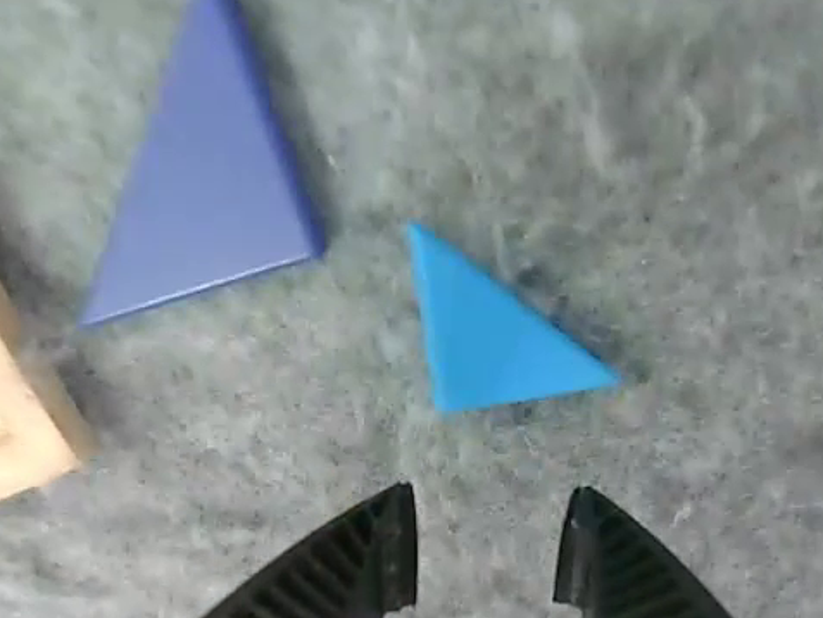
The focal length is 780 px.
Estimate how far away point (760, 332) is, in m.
0.146
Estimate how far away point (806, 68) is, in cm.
13.0
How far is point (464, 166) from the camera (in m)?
0.138
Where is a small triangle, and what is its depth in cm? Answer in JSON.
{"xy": [494, 351], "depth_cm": 13.8}
